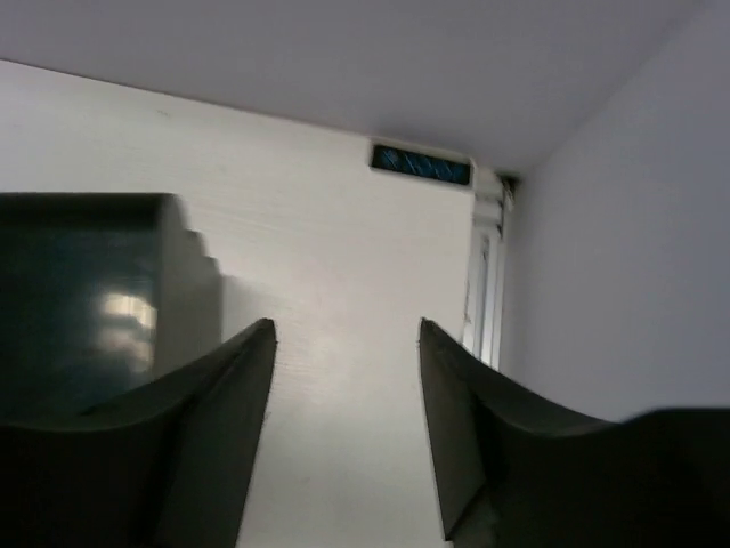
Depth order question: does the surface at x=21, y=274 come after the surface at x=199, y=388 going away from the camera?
Yes

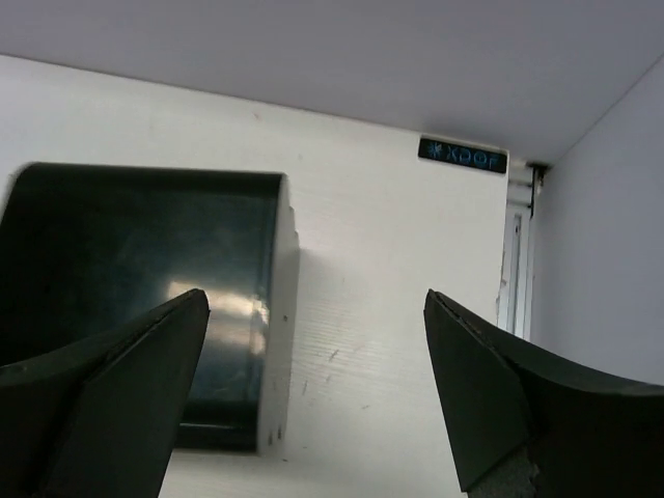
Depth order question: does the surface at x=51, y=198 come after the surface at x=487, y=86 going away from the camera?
No

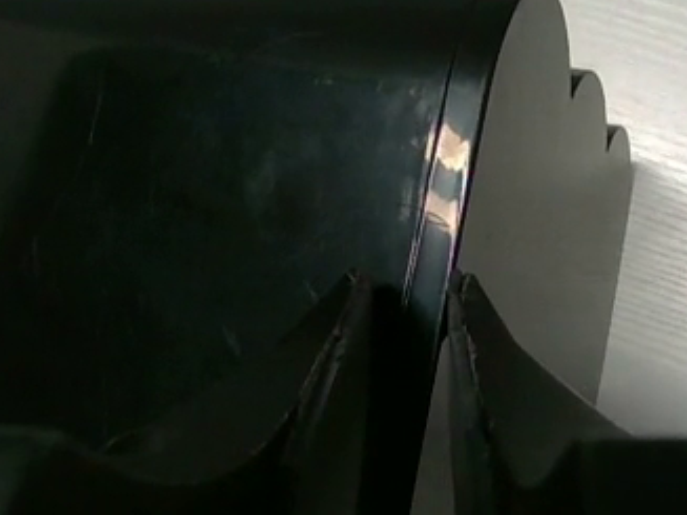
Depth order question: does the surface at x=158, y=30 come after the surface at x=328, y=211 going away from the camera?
Yes

